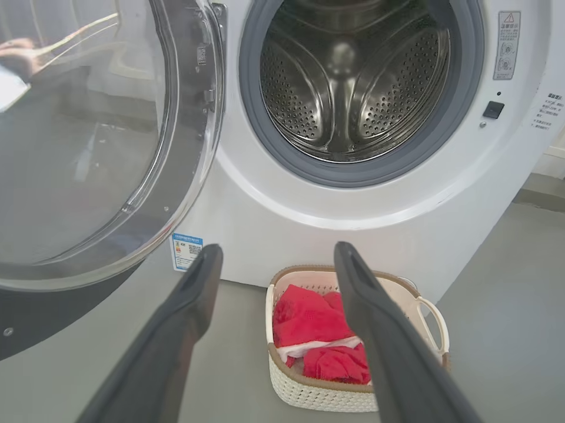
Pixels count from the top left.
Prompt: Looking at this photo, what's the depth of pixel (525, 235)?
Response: 43.8 in

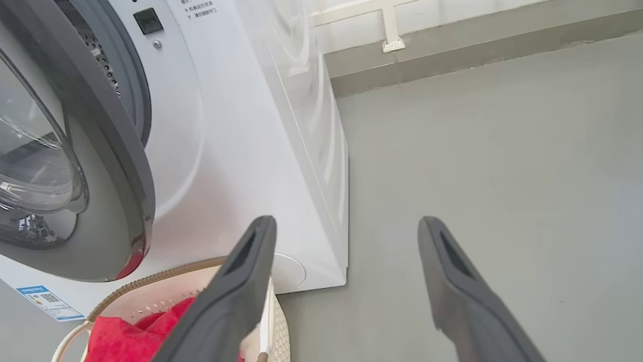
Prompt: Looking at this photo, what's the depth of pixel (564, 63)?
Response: 40.1 in

